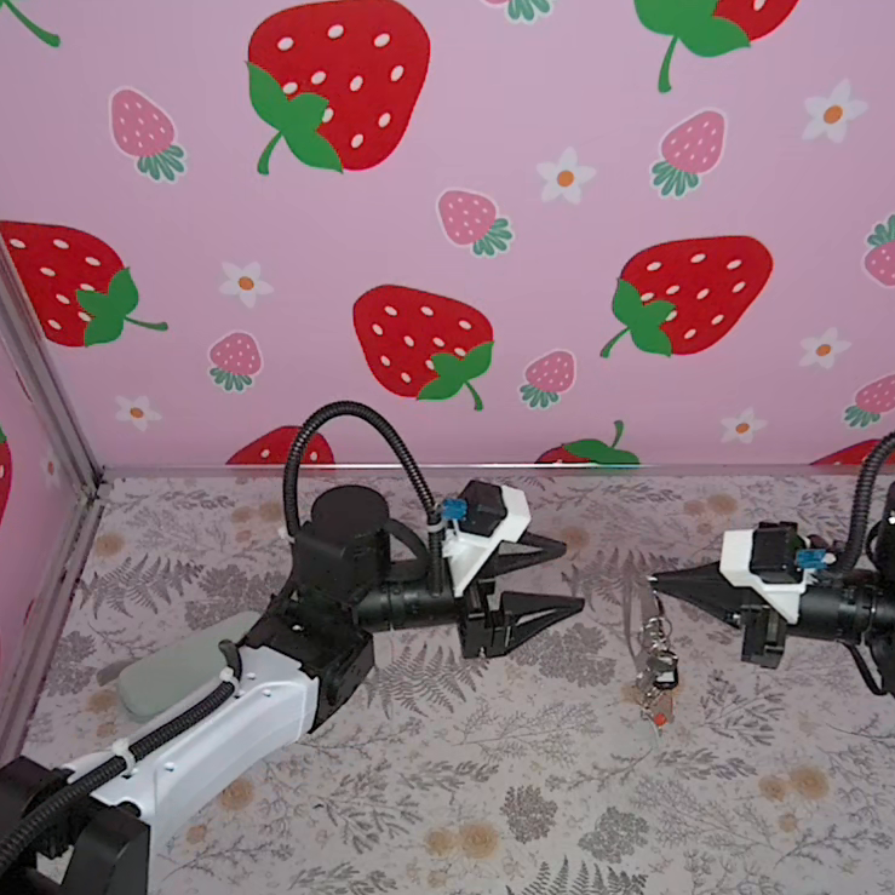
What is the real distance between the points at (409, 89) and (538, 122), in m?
0.14
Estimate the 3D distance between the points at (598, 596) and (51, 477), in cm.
75.5
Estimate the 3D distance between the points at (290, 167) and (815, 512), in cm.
79.6
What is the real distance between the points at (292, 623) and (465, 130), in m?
0.57
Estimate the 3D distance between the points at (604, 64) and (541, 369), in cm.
37.6
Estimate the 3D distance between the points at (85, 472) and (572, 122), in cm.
79.8
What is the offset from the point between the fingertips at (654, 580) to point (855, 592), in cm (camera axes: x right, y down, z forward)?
12.9, 0.7, -6.6
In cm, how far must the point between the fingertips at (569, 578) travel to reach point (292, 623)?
23.3
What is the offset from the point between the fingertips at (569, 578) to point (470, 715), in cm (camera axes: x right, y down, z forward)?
-8.1, 16.2, 26.1
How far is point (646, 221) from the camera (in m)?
1.00
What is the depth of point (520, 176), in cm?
95.7
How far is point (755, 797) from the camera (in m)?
0.94
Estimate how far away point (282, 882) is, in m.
0.89
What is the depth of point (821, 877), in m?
0.88
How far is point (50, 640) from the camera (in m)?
1.09
